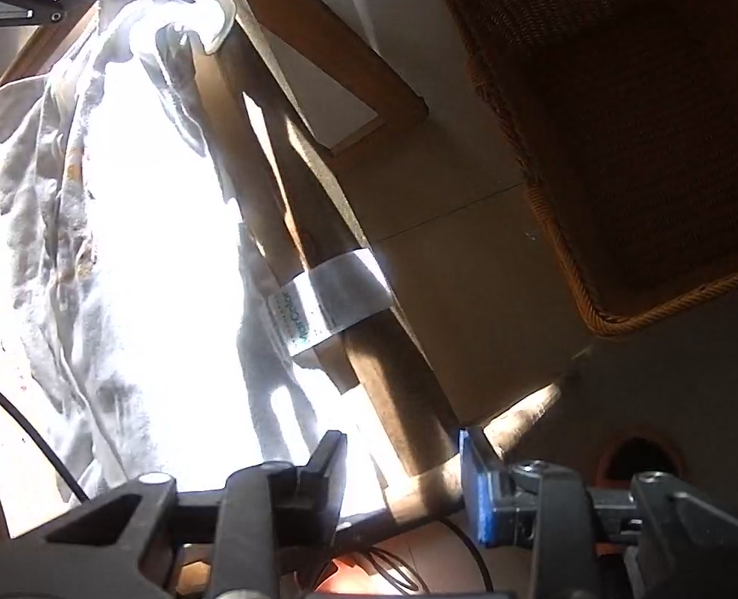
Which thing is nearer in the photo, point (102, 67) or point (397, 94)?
point (102, 67)

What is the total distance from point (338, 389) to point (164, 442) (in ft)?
0.323

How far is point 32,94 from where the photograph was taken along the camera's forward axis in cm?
30.7

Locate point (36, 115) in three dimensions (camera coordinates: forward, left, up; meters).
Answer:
(0.297, 0.223, 0.122)

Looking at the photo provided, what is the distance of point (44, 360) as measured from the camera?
28.2cm

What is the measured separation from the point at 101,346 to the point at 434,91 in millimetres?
553

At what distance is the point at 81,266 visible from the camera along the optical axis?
0.884 ft

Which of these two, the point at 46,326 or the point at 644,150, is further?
the point at 644,150

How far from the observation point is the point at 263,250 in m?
0.202

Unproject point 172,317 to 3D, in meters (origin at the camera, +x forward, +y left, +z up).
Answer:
(0.234, 0.089, -0.008)

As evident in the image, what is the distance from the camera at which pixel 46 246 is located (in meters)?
0.282

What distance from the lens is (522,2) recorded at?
47.7 cm

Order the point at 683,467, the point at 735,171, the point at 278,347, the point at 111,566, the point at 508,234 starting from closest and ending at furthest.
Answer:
the point at 111,566
the point at 278,347
the point at 735,171
the point at 683,467
the point at 508,234

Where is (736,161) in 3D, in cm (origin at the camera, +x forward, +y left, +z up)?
(43.6, -36.1, 14.0)

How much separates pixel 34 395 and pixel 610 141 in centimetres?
54.2

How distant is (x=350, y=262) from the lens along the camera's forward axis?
19.1cm

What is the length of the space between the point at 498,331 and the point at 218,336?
18.10 inches

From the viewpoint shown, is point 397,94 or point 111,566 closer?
point 111,566

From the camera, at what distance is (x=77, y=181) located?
27.3 cm

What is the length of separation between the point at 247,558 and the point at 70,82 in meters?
0.324

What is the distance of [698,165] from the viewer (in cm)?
45.4

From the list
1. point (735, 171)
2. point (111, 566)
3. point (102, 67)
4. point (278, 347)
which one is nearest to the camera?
point (111, 566)

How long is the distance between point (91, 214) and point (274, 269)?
140mm
